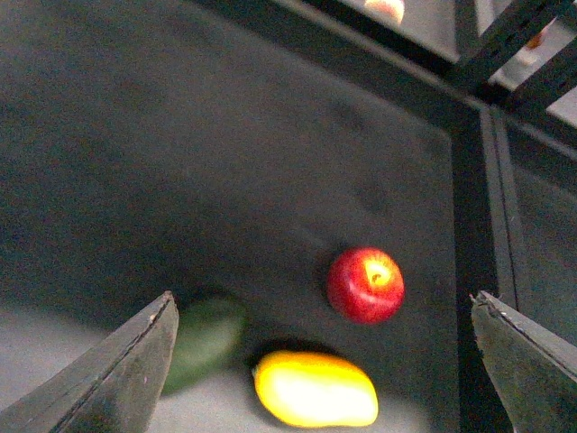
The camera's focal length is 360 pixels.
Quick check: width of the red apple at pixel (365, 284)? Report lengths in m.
0.087m

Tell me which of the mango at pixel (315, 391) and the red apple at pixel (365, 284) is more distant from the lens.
the red apple

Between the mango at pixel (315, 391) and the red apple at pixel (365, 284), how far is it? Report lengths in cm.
11.9cm

